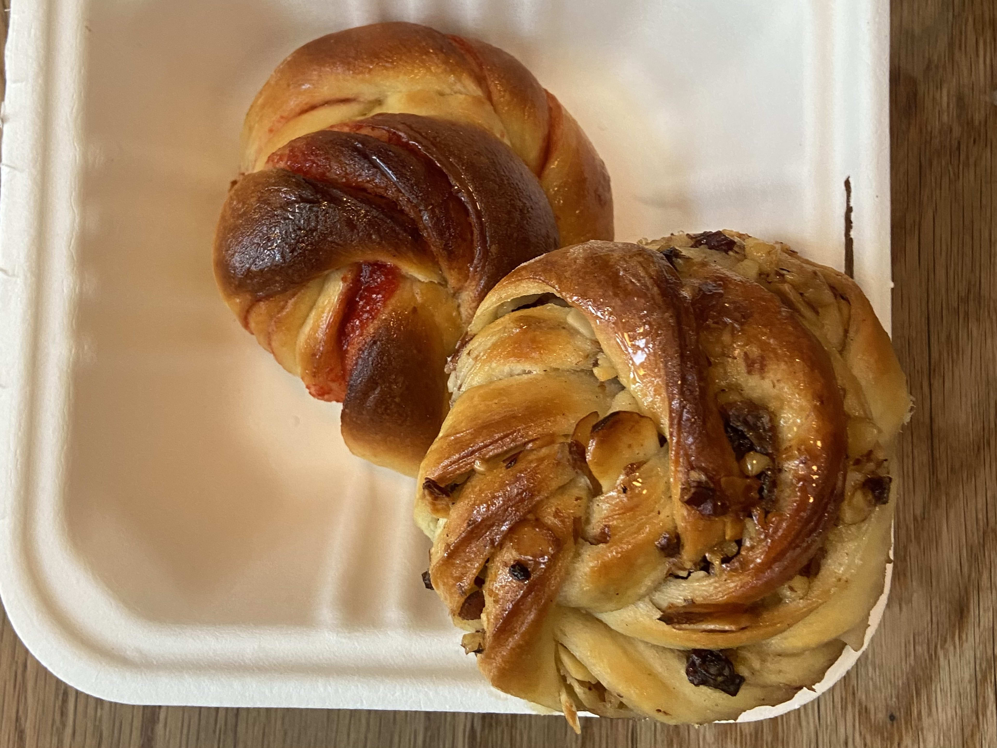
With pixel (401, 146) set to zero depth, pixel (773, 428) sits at -7.7 centimetres.
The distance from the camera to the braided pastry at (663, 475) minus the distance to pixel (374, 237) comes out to -7.1 centimetres.
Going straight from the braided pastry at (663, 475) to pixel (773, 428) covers 2.5 centimetres.
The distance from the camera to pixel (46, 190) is 29.5 centimetres.
